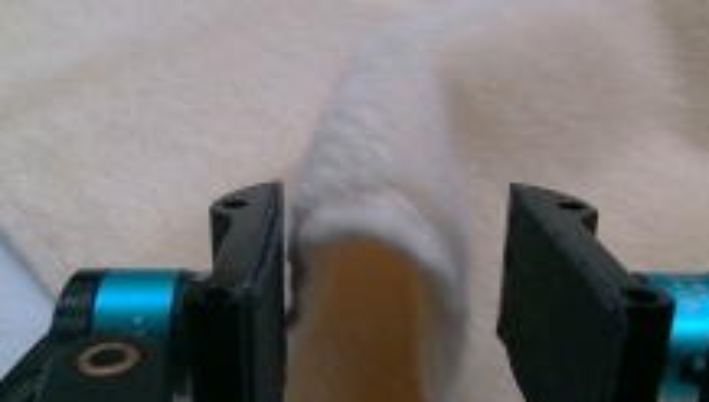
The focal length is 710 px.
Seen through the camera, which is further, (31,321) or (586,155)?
(586,155)

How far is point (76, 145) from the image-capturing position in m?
0.19

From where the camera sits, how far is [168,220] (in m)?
0.18

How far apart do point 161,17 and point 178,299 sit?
6.10 inches

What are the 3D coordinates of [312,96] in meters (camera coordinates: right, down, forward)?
(-0.012, -0.030, 0.201)

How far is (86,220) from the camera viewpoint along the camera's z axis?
0.575ft

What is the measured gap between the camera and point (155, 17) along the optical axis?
0.704 feet

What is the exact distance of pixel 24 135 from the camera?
18.8 centimetres

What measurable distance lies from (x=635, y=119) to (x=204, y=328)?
0.15 meters

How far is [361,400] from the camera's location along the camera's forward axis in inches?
5.94

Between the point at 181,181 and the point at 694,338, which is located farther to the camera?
the point at 181,181

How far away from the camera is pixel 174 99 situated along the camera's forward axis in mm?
198

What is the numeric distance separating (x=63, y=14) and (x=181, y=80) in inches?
1.82

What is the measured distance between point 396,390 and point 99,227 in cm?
8.3

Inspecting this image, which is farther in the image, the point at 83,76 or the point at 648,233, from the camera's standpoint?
the point at 83,76

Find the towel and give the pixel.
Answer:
(403, 223)

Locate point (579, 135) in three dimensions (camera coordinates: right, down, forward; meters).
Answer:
(0.059, -0.017, 0.189)

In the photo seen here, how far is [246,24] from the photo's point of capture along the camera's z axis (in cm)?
21.5
